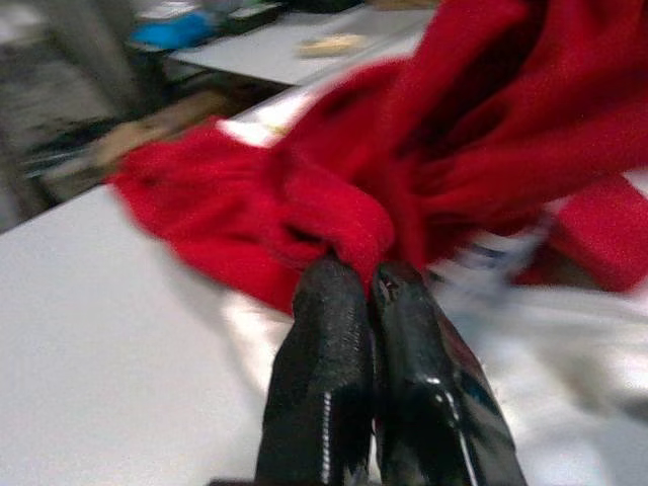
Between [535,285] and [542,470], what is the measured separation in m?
0.076

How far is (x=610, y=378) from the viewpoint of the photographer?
0.155 metres

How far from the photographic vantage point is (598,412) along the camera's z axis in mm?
170

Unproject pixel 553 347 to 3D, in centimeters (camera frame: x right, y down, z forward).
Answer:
(9.7, 4.5, 17.6)

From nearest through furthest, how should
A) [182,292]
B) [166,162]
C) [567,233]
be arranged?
[567,233]
[182,292]
[166,162]

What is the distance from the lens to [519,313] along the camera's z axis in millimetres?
187

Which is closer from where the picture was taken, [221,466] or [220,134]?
[221,466]

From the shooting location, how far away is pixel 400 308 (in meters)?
0.069

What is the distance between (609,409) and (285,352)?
0.554 ft

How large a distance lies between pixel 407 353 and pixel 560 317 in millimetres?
147

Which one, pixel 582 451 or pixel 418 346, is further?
pixel 582 451

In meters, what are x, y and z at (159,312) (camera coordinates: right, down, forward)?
(-0.125, 0.051, 0.305)

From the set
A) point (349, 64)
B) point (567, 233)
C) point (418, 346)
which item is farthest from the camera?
point (349, 64)

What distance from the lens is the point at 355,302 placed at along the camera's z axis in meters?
0.070

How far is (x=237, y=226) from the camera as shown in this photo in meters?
0.297

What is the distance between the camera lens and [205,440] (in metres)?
0.215

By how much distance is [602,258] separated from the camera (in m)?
0.161

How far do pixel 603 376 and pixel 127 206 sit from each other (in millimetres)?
442

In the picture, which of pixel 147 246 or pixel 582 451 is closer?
pixel 582 451

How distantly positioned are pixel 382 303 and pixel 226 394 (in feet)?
0.620

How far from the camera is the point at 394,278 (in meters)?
0.076

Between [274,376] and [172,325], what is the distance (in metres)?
0.250

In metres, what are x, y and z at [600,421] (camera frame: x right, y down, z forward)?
(0.112, 0.073, 0.167)
